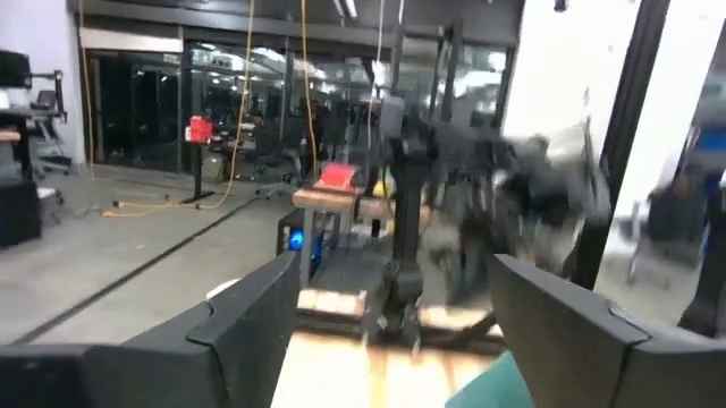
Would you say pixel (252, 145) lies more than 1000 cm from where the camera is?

no

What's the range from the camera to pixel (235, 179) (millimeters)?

Looks like 5001 mm.

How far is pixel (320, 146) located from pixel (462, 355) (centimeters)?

About 413.5 cm, straight-line.

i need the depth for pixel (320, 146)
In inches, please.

About 184.4 in.

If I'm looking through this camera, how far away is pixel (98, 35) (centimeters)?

Roughly 468.9 cm.

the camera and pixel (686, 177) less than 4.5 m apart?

yes

